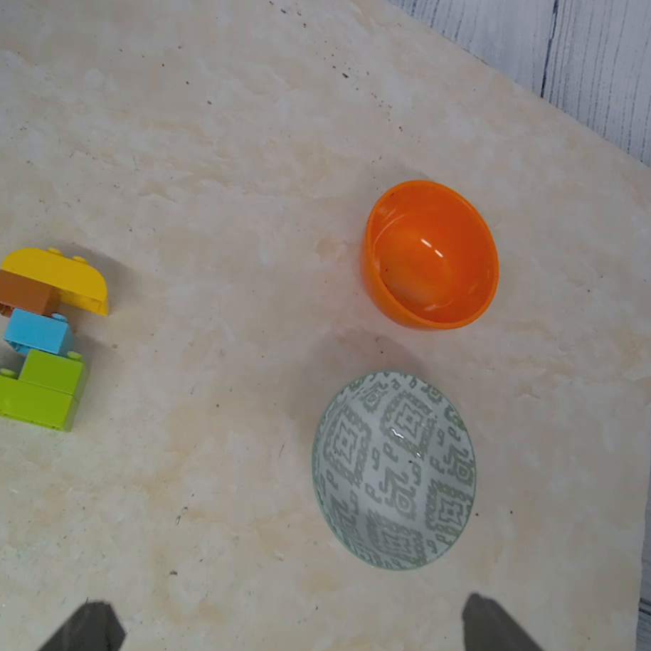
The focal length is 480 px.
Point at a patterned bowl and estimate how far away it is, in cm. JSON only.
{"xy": [394, 464], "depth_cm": 34.7}
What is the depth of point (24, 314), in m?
0.287
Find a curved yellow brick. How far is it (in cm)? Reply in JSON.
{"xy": [81, 287], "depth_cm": 30.0}
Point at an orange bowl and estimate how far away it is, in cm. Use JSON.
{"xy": [432, 266], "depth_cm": 38.5}
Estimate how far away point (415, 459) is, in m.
0.345
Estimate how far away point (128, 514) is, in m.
0.306
